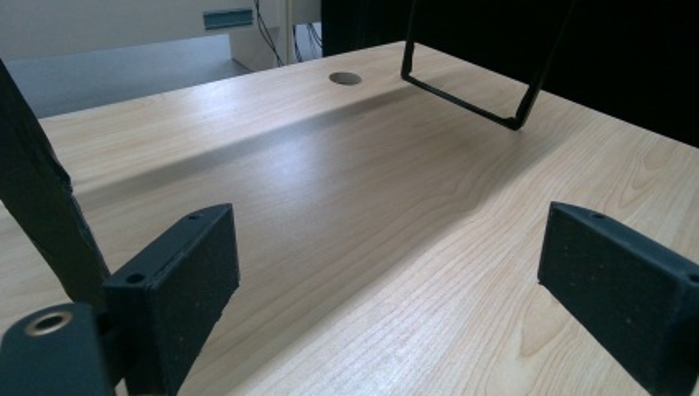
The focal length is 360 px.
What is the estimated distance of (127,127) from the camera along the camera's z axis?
1.419 ft

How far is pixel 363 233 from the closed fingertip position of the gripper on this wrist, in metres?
0.211

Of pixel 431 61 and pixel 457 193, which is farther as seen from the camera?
pixel 431 61

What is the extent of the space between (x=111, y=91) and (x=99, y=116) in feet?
5.771

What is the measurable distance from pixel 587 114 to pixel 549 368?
0.480 metres

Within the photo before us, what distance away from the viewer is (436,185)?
0.388 metres

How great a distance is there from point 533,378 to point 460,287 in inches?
3.02

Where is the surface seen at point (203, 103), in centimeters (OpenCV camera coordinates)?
(-20.5, -13.4, 50.0)

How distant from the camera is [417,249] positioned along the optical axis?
0.312 meters

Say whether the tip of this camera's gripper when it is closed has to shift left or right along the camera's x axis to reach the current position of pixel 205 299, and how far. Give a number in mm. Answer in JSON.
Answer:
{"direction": "left", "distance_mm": 42}

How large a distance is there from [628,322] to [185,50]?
2.813 meters

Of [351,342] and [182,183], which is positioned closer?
[351,342]

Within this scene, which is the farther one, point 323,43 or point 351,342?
point 323,43

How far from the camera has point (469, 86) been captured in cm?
62.1

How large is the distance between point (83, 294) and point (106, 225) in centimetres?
18.9

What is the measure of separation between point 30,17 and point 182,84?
0.779 meters

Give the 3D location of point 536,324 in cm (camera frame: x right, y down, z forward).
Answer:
(13.8, 9.3, 26.3)

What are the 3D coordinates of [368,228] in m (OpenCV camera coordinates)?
(0.017, 0.028, 0.329)

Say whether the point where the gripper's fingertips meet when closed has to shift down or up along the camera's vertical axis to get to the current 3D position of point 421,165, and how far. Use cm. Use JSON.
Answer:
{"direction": "up", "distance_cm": 4.5}

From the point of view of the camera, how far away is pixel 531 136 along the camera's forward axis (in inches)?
19.40

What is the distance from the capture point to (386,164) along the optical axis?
0.414m

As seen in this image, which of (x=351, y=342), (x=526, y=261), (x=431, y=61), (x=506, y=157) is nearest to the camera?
(x=351, y=342)

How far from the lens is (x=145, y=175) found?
364 mm

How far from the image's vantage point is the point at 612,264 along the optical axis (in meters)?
0.076

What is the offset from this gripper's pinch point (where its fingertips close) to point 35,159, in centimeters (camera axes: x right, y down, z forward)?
(-11.3, -2.0, 0.3)

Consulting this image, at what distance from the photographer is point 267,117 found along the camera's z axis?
18.89 inches

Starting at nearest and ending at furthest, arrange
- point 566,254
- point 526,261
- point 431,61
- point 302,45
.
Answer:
point 566,254, point 526,261, point 431,61, point 302,45
